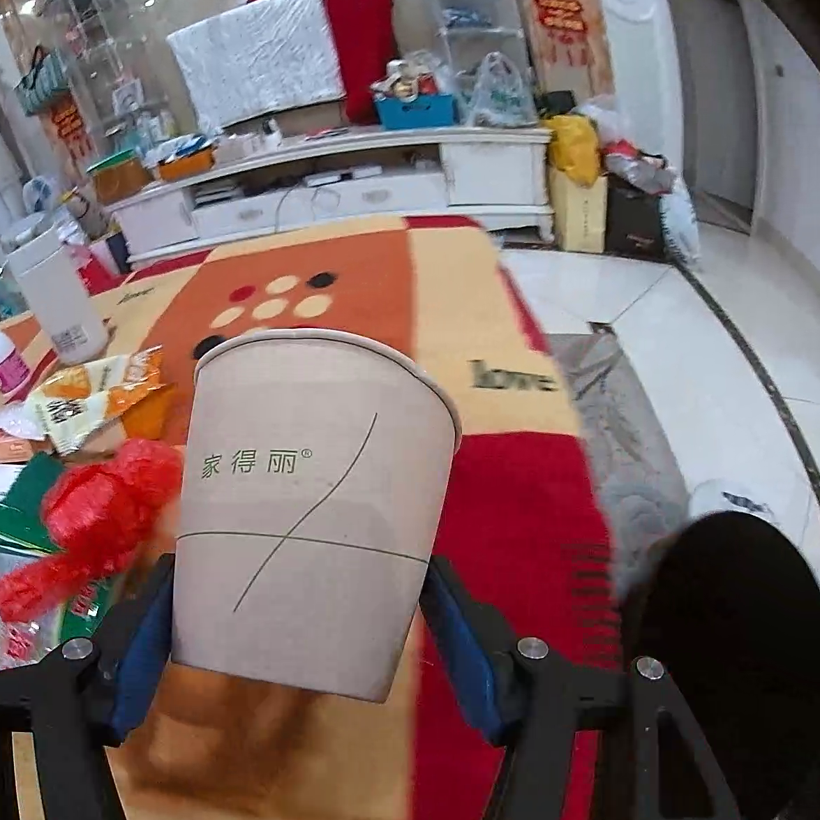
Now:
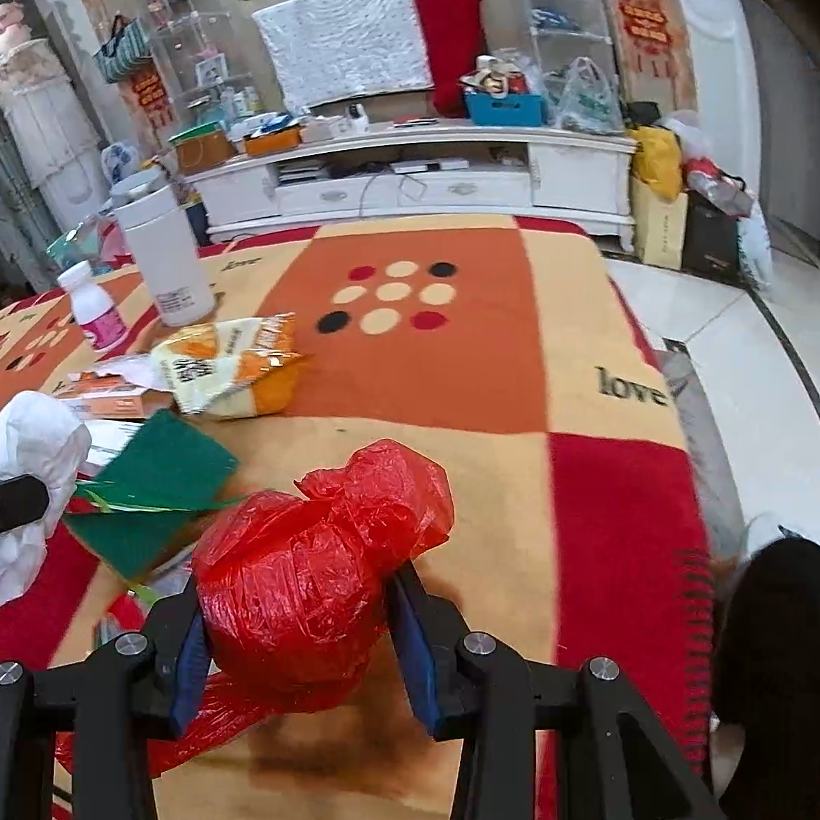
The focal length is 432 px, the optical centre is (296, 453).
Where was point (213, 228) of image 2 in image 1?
[133, 257]
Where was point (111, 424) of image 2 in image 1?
[6, 468]
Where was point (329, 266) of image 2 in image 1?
[213, 290]
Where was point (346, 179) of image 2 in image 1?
[261, 196]
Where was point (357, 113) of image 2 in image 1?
[270, 129]
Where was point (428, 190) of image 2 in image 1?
[342, 200]
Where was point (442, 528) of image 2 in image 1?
moved
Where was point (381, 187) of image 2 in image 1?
[295, 201]
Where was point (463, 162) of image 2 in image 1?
[376, 169]
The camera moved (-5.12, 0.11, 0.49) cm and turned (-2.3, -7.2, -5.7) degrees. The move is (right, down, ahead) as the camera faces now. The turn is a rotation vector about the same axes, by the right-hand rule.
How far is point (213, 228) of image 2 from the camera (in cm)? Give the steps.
In image 1: (133, 257)
Lens distortion: too large to triangulate
Depth ≈ 190.0 cm
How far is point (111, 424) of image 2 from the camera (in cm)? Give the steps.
In image 1: (6, 468)
Lens distortion: too large to triangulate
Depth ≈ 31.6 cm
